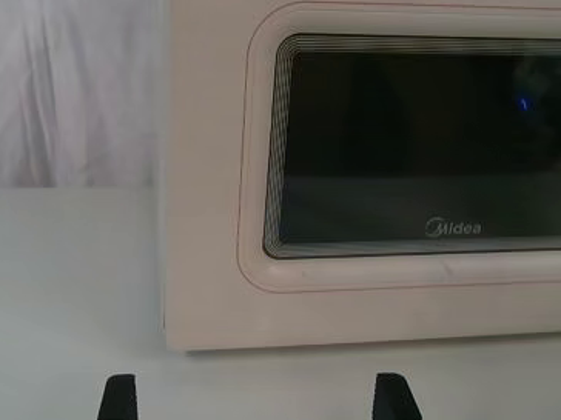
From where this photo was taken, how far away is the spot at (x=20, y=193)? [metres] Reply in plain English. The spot at (x=20, y=193) lies at roughly 0.590 m from the camera.
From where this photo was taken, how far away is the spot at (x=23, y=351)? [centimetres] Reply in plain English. In this image, the depth of the spot at (x=23, y=351) is roughly 37.5 cm.
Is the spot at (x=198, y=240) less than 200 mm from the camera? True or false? False
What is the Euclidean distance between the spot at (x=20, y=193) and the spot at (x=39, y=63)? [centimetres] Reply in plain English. The distance separating the spot at (x=20, y=193) and the spot at (x=39, y=63) is roughly 13.8 cm.
